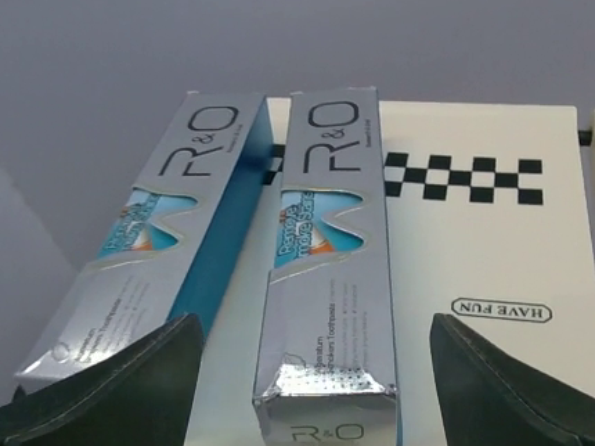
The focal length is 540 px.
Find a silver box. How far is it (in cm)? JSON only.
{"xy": [324, 389], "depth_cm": 16.9}
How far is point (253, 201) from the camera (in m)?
0.29
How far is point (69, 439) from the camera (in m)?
0.08
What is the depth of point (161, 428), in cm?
11.5
